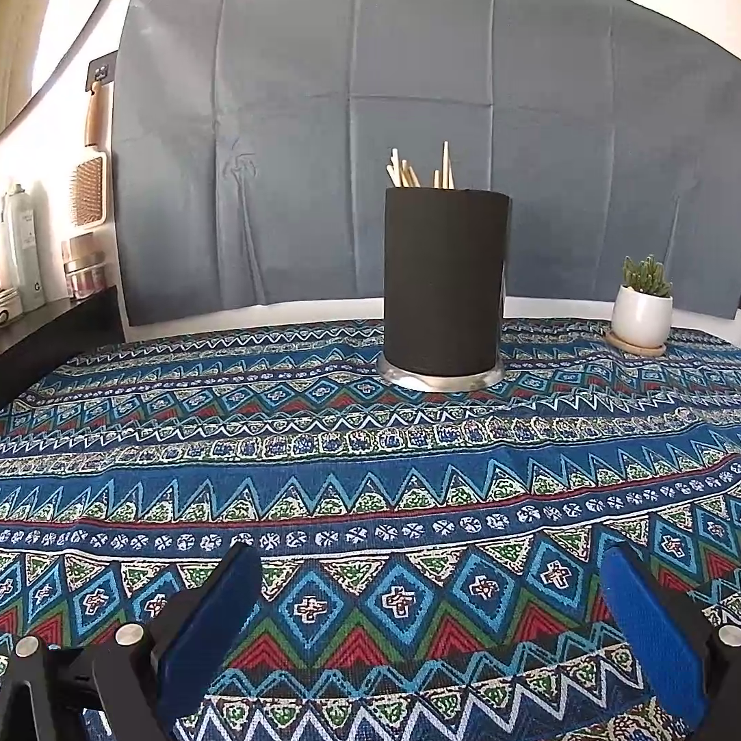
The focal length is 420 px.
Between the tall black cylindrical holder at pixel (x=443, y=237) and the white pot at pixel (x=641, y=317), which one is actually bigger? -> The tall black cylindrical holder.
Is the white pot at pixel (x=641, y=317) found to the left or right of the tall black cylindrical holder at pixel (x=443, y=237) in this wrist-cam image? -> Right.
With the white pot at pixel (x=641, y=317) as the goal, is the required motion of the grey cloth at pixel (x=265, y=104) to the left or to the right in the image? -> Right.
Would carrying the white pot at pixel (x=641, y=317) to the tall black cylindrical holder at pixel (x=443, y=237) move it farther from the camera or closer to the camera? -> Closer.
Which is it in the photo: is the grey cloth at pixel (x=265, y=104) up or down from the tall black cylindrical holder at pixel (x=443, y=237)? -> Up.
Quick one: in the image, is the white pot at pixel (x=641, y=317) down or up from the grey cloth at pixel (x=265, y=104)? -> Down.
